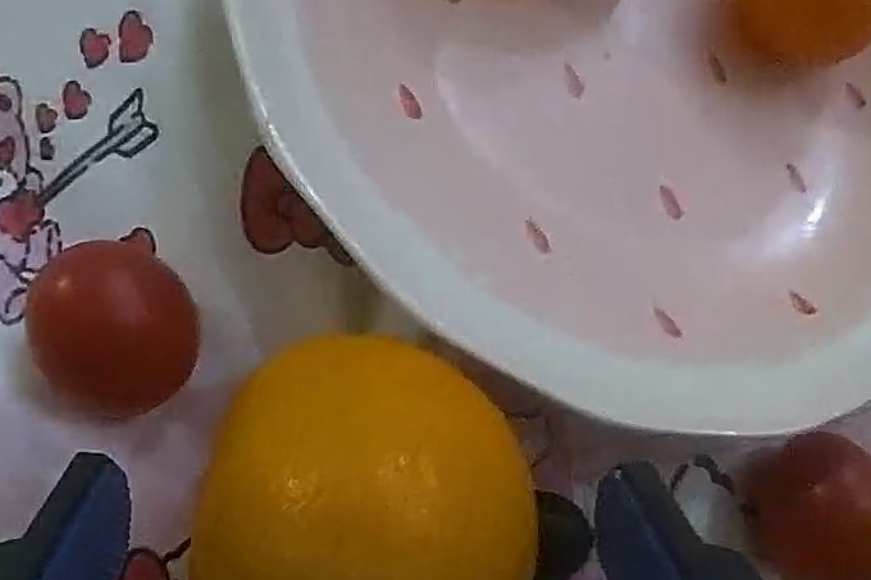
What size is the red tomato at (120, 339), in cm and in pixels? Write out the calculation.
Physical size ≈ 3.2 cm
Edges: (54, 259), (169, 397)
Size in pixels = √((169 - 54)² + (397 - 259)²) = 180 px
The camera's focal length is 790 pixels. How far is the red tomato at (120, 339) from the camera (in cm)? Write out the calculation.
Depth = focal length × physical size / size in pixels = 790 × 3.2 / 180 = 14.0 cm
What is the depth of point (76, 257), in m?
0.132
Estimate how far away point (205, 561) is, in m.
0.110
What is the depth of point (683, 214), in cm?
17.3
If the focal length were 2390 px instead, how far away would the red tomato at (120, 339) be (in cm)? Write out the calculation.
Depth = focal length × physical size / size in pixels = 2390 × 3.2 / 180 = 42.5 cm
